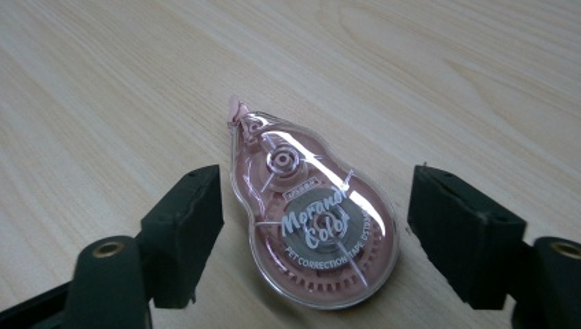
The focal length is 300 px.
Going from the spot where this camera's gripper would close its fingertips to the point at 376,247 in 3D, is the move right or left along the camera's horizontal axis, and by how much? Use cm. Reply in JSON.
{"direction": "right", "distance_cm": 2.1}

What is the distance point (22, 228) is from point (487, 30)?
24.6cm

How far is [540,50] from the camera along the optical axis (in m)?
0.162

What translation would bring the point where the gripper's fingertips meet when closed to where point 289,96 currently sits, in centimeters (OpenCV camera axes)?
(-0.9, -4.0, 3.4)

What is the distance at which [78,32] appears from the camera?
6.70 inches

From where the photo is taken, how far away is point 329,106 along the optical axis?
0.471 feet

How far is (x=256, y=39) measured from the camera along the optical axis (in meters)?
0.166

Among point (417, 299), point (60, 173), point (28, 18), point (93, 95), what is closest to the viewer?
point (417, 299)

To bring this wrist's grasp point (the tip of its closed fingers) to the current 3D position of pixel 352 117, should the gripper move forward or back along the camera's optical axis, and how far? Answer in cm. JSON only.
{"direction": "forward", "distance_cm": 2.8}

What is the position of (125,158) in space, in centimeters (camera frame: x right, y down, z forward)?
(-7.3, -0.3, 13.1)

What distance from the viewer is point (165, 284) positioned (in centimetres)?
6.5

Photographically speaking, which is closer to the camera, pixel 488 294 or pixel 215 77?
pixel 488 294

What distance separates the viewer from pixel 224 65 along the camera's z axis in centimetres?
15.7

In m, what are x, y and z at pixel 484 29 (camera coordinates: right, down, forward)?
(0.112, -0.077, 0.170)

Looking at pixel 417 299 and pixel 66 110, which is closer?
pixel 417 299

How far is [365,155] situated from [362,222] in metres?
0.049

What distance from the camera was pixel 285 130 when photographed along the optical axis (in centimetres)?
10.1

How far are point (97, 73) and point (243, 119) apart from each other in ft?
0.320

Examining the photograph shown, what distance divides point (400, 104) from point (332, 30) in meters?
0.061

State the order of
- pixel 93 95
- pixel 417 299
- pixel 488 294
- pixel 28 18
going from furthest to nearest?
1. pixel 28 18
2. pixel 93 95
3. pixel 417 299
4. pixel 488 294

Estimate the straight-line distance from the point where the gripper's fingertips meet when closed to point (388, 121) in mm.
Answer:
53

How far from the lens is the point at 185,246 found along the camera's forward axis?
0.067 m

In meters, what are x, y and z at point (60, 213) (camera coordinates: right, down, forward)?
(-0.092, 0.020, 0.119)

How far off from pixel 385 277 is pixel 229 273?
5.5 cm

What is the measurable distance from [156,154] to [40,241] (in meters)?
0.054

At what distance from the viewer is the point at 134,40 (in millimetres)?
166

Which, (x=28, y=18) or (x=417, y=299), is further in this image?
(x=28, y=18)
